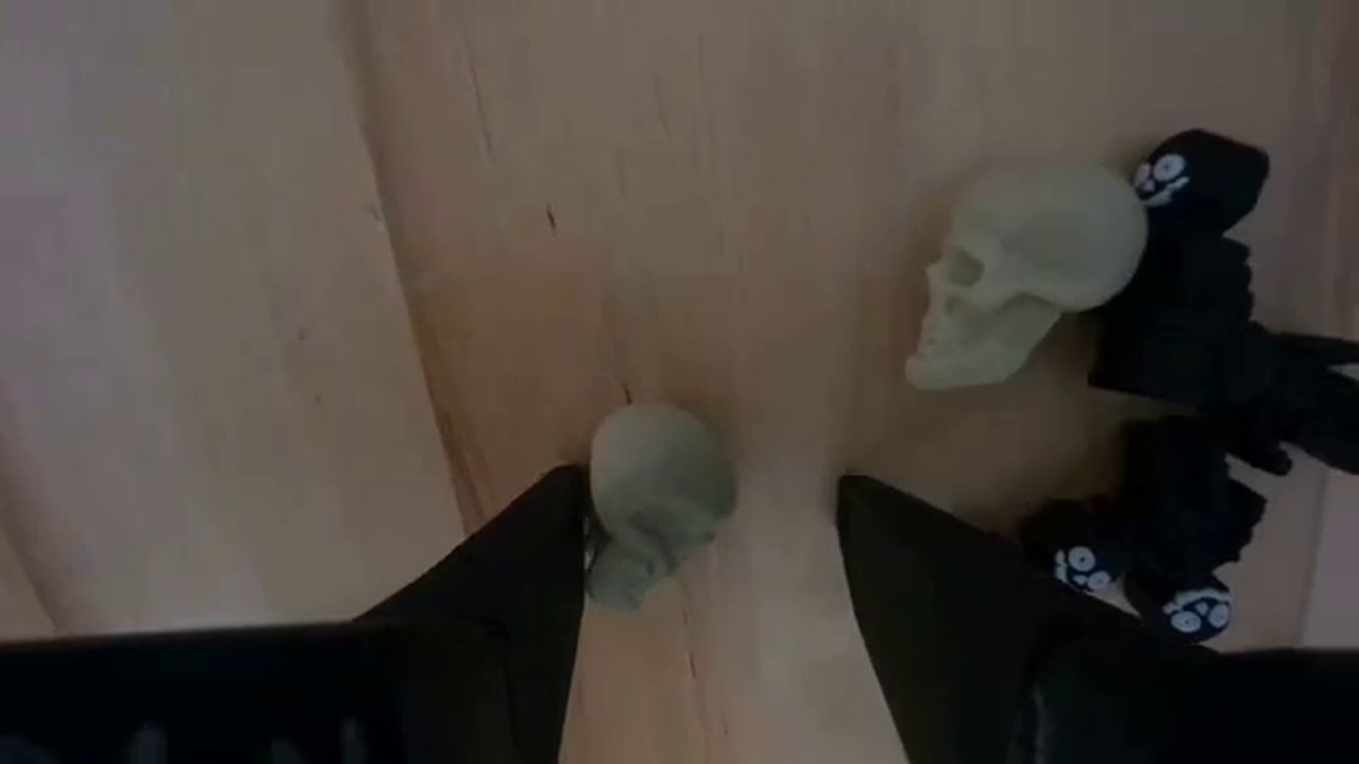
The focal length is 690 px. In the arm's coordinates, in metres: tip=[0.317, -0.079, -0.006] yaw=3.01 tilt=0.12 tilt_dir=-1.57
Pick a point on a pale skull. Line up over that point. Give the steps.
Pale skull: pixel (652, 493)
Where the gripper would land: (748, 507)
Error right in the picture: about -0.014 m
Error up in the picture: about 0.007 m
Picture right, in the arm's axes = (cos(yaw), sin(yaw)) = (cos(3.01), sin(3.01)) = (-0.991, 0.131)
Picture up, in the arm's axes = (-sin(yaw), cos(yaw)) = (-0.131, -0.991)
Move = error right * picture right + error up * picture up = -0.014 * (-0.991, 0.131) + 0.007 * (-0.131, -0.991) = (0.013, -0.009) m
Target = tip + move = (0.317, -0.079) + (0.013, -0.009) = (0.330, -0.088) m
Distance to move = sqrt(0.013^2 + (-0.009)^2) = 0.016 m
Already lined up (within 0.02 m)? 0.016 < 0.02, so yes
